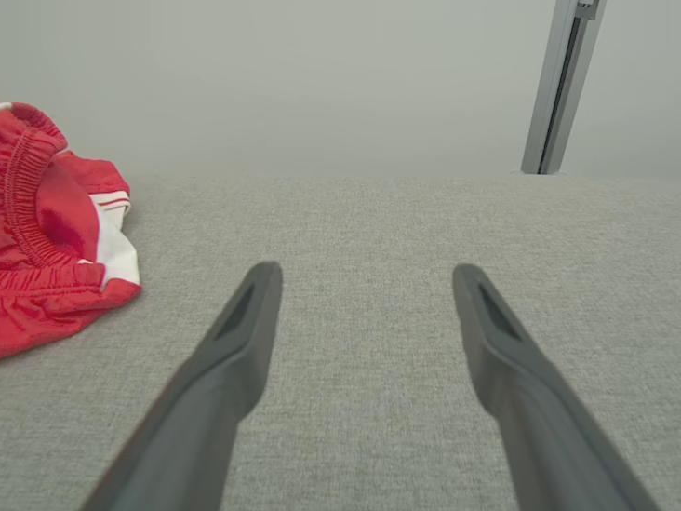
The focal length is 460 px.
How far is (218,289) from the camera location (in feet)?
0.897

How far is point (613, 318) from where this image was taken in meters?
0.235

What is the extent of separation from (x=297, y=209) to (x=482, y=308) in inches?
11.03

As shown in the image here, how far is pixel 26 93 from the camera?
0.723 meters

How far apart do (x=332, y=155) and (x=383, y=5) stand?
0.765 ft

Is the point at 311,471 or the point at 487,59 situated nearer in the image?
the point at 311,471

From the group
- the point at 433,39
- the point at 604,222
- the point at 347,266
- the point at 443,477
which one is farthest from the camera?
the point at 433,39

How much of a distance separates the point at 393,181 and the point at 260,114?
37.9 cm

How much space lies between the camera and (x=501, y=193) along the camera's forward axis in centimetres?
37.8

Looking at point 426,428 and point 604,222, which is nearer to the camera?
point 426,428

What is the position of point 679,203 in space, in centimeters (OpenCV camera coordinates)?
(27.9, -4.3, 34.6)

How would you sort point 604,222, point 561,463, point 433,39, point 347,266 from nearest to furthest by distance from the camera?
1. point 561,463
2. point 347,266
3. point 604,222
4. point 433,39

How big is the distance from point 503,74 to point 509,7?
0.089 m

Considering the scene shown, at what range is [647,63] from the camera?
0.609 metres

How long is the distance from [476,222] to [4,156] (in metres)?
0.293

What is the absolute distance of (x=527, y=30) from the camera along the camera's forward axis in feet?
1.983

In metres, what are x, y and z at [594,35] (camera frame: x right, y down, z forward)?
(0.358, -0.312, 0.601)

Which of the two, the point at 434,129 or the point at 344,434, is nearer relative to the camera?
the point at 344,434

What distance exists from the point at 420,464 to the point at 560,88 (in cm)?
66.3

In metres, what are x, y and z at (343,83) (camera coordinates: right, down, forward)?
(0.005, -0.256, 0.669)

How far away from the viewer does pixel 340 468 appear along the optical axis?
181 millimetres

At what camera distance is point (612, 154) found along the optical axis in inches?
27.26

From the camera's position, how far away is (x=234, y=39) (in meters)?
0.652
